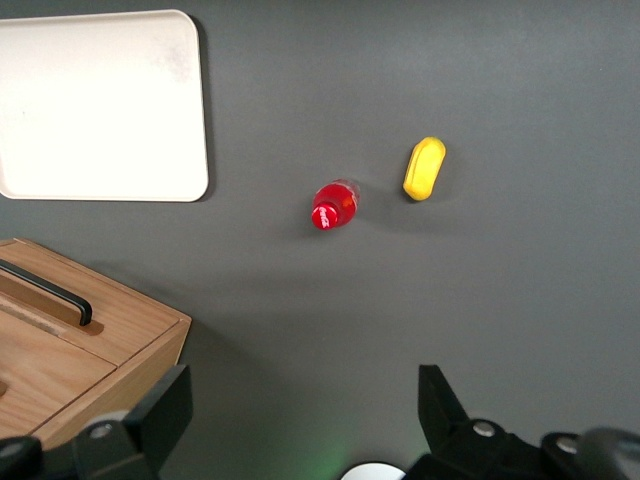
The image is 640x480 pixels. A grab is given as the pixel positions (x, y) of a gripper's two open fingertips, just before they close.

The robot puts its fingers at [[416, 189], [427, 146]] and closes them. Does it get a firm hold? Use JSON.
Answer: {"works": false, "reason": "too_narrow"}

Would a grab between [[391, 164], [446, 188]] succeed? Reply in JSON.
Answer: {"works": true}

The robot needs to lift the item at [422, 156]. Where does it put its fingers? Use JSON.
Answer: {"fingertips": [[401, 161], [443, 174]]}

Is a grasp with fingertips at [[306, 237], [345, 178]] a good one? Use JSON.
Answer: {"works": true}

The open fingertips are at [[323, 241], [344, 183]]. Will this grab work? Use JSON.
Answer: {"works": true}

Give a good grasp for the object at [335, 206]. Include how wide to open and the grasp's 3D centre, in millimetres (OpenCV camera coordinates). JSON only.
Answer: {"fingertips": [[323, 239], [334, 181]], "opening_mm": 64, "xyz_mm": [5, -31, 411]}

